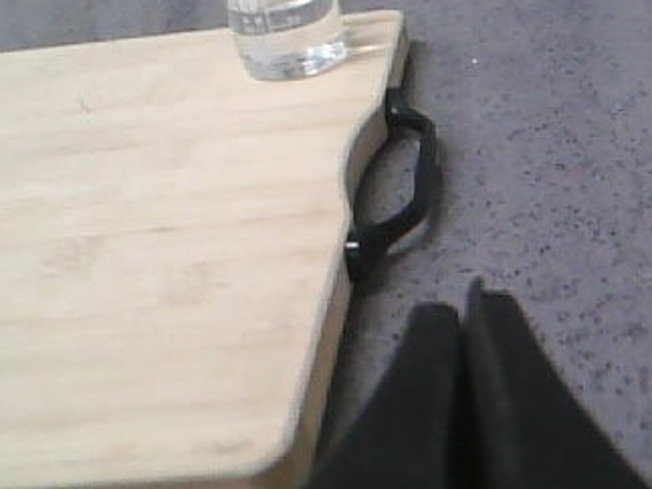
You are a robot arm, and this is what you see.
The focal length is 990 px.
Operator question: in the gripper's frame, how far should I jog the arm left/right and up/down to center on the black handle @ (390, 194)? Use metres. It's 0.026 m left and 0.079 m down in the gripper's frame.
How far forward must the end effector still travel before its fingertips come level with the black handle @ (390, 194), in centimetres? Close to 21.0 cm.
